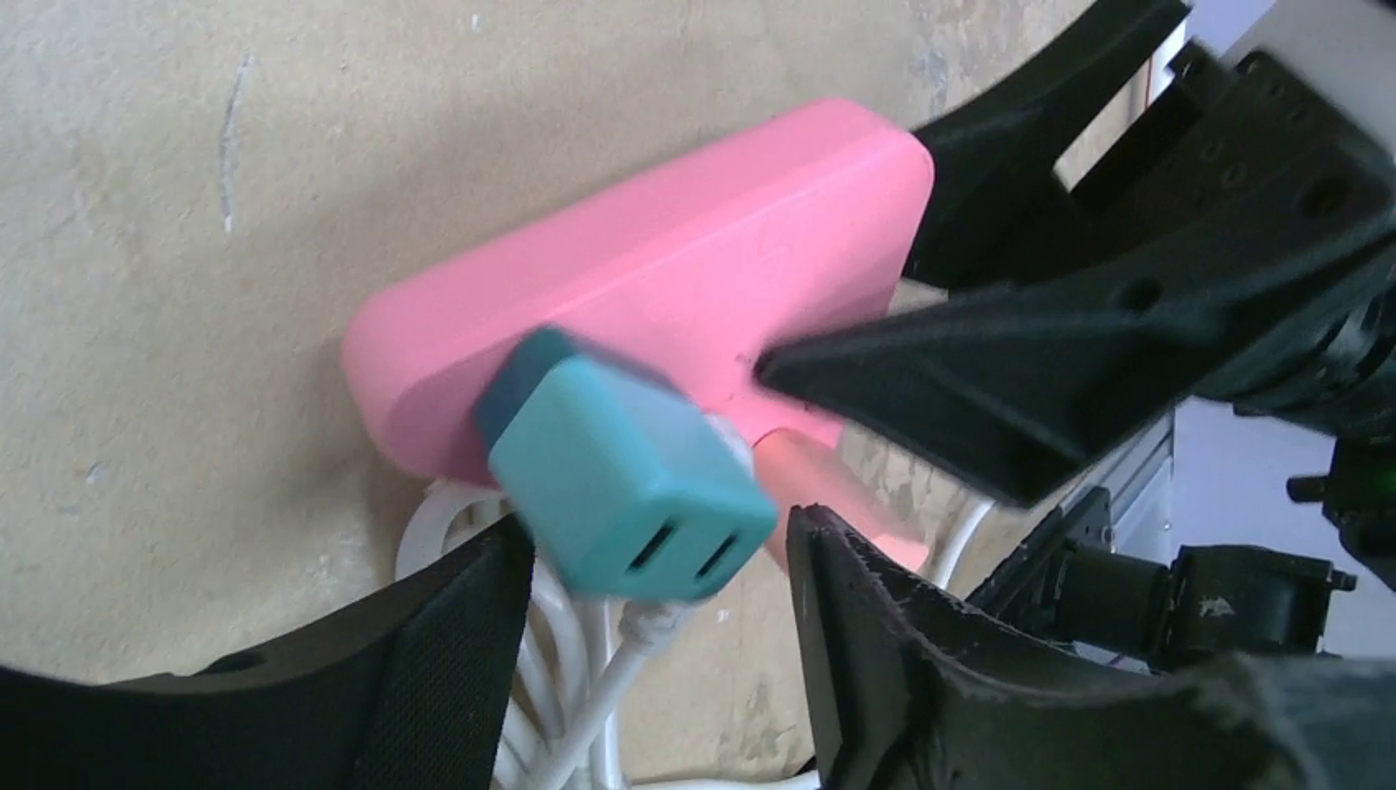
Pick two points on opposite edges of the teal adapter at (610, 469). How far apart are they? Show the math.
Physical span ≈ 5.6 cm
Edges: (513, 352), (713, 592)
Span in the image = sqrt((713 - 513)^2 + (592 - 352)^2) = 312 px
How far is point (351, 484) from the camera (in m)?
0.165
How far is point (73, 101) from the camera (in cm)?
12.5
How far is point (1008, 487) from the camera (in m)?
0.180
